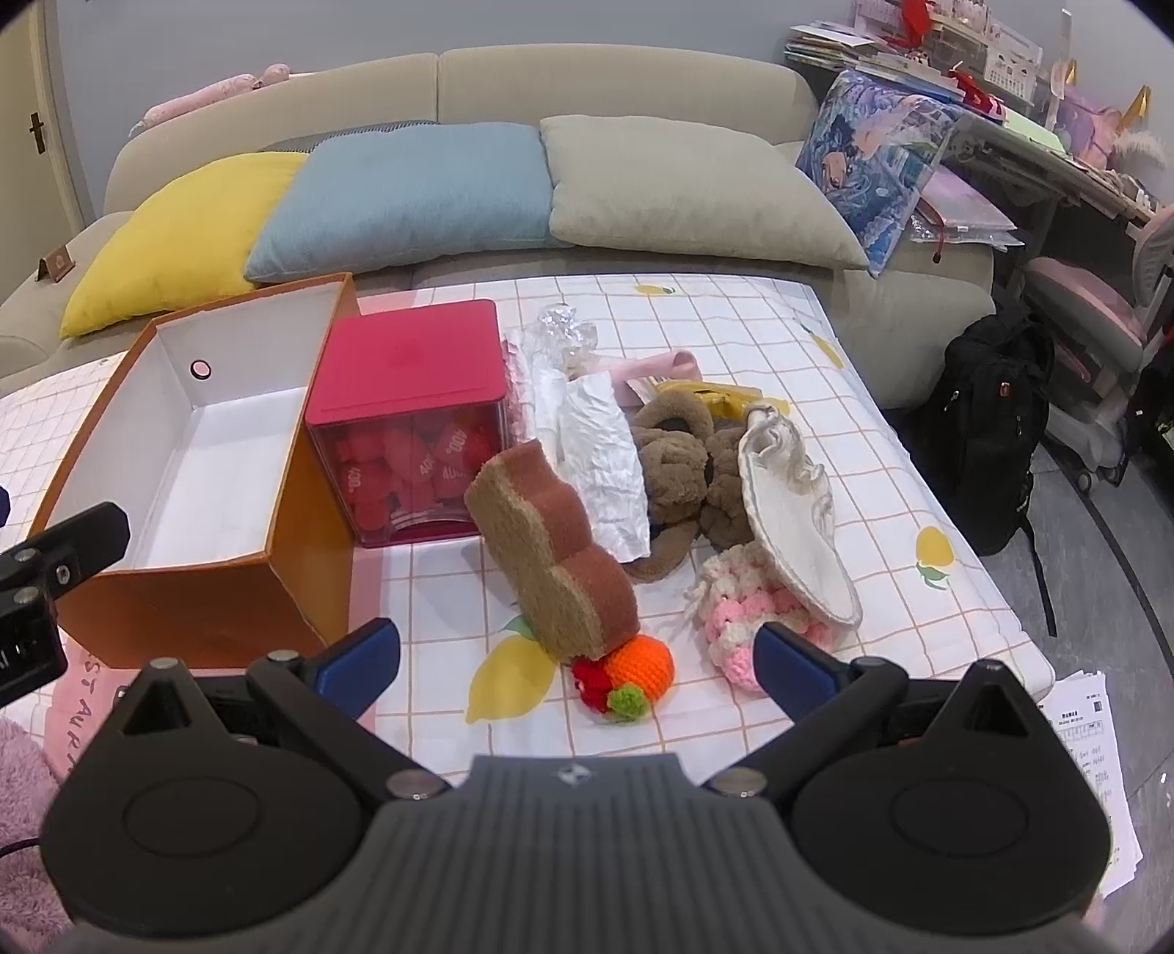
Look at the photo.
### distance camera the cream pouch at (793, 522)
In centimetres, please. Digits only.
31.5

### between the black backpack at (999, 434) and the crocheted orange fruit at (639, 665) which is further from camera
black backpack

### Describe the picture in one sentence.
A gripper faces a table with a checked, lemon-patterned cloth holding an open box, a red-lidded container and assorted soft items, with a cushioned sofa behind and a cluttered desk to the right.

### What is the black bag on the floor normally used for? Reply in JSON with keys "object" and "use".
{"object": "backpack", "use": "carrying belongings on the back"}

